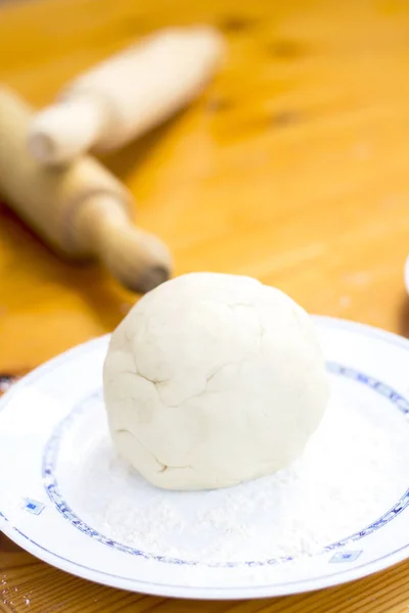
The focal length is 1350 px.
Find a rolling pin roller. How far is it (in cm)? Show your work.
Location: (126, 94)
Edges: (32, 151), (220, 37)
Size in the image = sqrt((220 - 32)^2 + (151 - 37)^2) = 220 px
Actual size: about 17.7 cm
Distance from the camera = focal length * actual size / size in the image = 1350 * 17.7 / 220 = 108.6 cm
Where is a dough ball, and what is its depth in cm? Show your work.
Location: (213, 381)
Edges: (112, 434), (313, 330)
Size in the image = sqrt((313 - 112)^2 + (434 - 330)^2) = 226 px
Actual size: about 11.7 cm
Distance from the camera = focal length * actual size / size in the image = 1350 * 11.7 / 226 = 69.9 cm
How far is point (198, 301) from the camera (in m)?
0.71
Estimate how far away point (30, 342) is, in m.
0.85
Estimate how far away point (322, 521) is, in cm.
66.0
